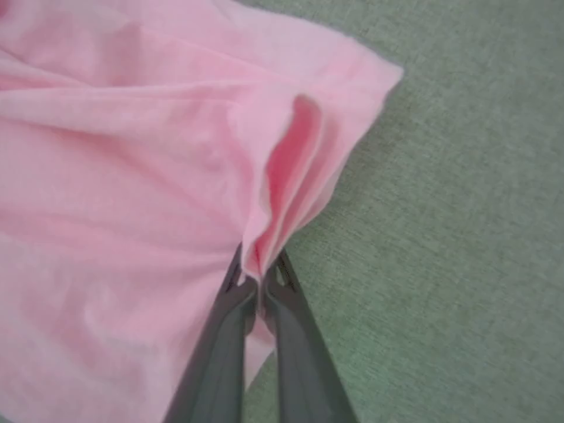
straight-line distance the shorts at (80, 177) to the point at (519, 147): 170 mm
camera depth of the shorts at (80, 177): 103 mm
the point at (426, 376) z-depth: 105 mm
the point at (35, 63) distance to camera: 106 mm
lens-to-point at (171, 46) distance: 109 mm
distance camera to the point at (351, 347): 106 mm
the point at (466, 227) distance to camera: 114 mm
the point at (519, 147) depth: 120 mm
